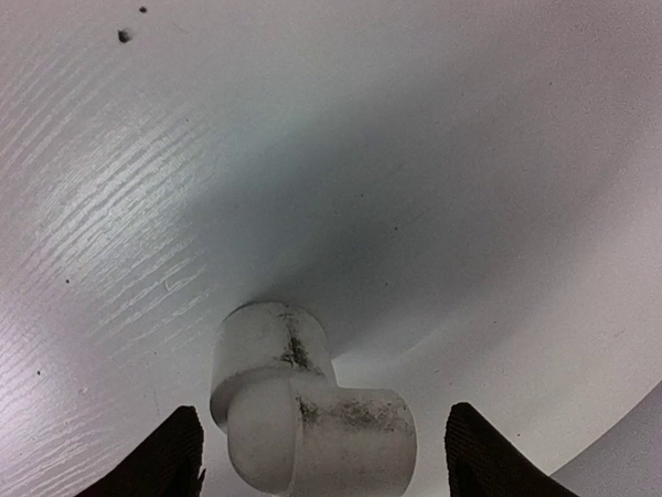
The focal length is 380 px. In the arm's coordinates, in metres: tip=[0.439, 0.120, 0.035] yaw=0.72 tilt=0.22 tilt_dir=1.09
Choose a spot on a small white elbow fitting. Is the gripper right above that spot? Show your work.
Small white elbow fitting: pixel (311, 409)
Spot straight below the gripper: (333, 422)
Offset right in the image ≈ -0.007 m
Offset up in the image ≈ 0.015 m
Image right, in the arm's axes = (cos(yaw), sin(yaw)) = (cos(0.72), sin(0.72)) = (0.752, 0.659)
Image up, in the arm's axes = (-sin(yaw), cos(yaw)) = (-0.659, 0.752)
Move = offset right × image right + offset up × image up = -0.007 × (0.752, 0.659) + 0.015 × (-0.659, 0.752) = (-0.015, 0.007) m
Target = tip + move = (0.439, 0.120) + (-0.015, 0.007) = (0.424, 0.127) m
Length of the move = √((-0.015)² + 0.007²) = 0.017 m
Lined up (within 0.02 m)? 0.017 < 0.02, so yes
